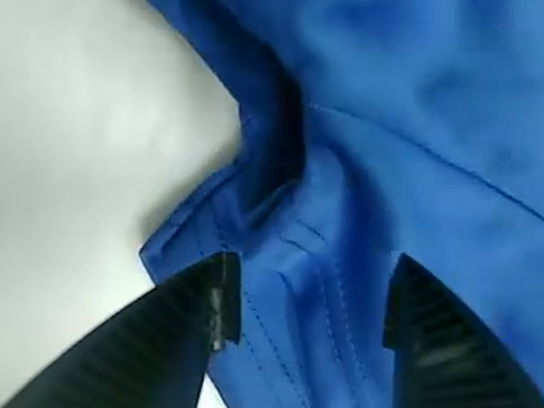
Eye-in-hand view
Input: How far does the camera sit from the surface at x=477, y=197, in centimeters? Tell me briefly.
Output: The z-distance from the camera to the surface at x=477, y=197 is 15.5 centimeters.
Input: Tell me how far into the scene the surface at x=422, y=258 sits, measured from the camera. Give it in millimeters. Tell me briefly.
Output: The distance between the lens and the surface at x=422, y=258 is 157 millimeters.
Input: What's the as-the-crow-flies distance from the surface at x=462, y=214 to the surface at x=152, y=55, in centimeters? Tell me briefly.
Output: The surface at x=152, y=55 lies at a distance from the surface at x=462, y=214 of about 8.5 centimeters.
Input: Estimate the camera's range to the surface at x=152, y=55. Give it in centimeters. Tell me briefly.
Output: Relative to the camera, the surface at x=152, y=55 sits at a depth of 14.5 centimeters.
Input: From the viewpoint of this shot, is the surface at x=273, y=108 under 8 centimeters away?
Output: No
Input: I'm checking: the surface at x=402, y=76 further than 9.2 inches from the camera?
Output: No
